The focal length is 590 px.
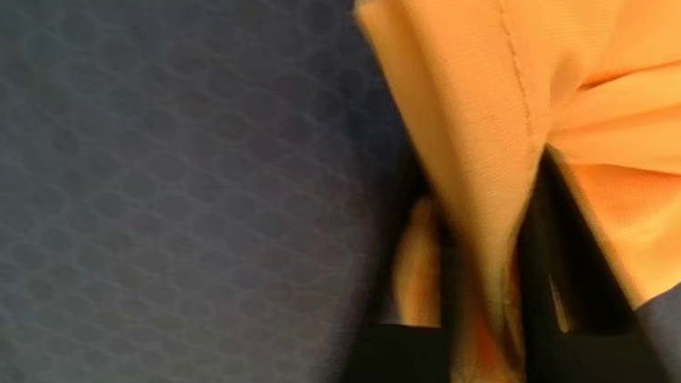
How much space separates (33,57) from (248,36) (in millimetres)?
42

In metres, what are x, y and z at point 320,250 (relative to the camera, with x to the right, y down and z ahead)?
(-0.005, 0.015, 0.150)

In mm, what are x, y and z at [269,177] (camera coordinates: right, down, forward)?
(-16, -3, 140)

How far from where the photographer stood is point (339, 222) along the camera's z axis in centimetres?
14.7

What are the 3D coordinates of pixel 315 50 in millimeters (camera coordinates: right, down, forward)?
(-5, -31, 129)

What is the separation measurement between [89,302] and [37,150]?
38 millimetres

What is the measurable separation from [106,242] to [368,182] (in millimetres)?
60

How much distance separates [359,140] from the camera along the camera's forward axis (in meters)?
0.139

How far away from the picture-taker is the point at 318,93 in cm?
13.3

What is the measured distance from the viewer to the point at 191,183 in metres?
0.137

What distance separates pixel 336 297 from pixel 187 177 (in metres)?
0.049

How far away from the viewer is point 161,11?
0.122m

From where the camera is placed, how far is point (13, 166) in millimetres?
133

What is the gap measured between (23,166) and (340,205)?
6.8 cm

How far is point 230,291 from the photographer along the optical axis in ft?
0.493

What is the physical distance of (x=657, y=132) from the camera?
0.415ft

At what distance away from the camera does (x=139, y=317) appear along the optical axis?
0.150 metres

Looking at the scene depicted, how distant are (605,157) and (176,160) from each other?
3.84 inches
